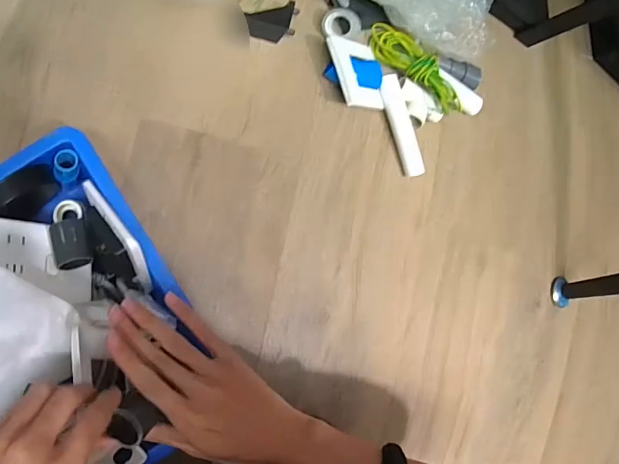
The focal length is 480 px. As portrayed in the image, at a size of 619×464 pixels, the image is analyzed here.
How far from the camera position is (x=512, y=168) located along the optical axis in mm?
679

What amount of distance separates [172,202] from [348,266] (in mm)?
210

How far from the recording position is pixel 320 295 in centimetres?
53.5

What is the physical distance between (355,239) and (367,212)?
3.6 centimetres

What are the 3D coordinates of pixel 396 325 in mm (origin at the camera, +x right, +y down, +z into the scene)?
(107, 110, 574)

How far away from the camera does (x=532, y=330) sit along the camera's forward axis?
26.59 inches

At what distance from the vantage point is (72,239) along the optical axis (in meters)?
0.35

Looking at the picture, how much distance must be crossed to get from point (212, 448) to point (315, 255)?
26.0 cm

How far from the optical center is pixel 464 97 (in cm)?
61.7

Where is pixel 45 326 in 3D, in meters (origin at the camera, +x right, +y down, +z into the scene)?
(-0.183, 0.061, 0.295)

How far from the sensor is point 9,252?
0.33m

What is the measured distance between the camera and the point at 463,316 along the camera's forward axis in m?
0.62

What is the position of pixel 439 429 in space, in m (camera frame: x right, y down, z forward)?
(0.180, 0.254, 0.588)

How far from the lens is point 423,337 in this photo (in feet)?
1.94

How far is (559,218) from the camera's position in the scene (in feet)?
2.36
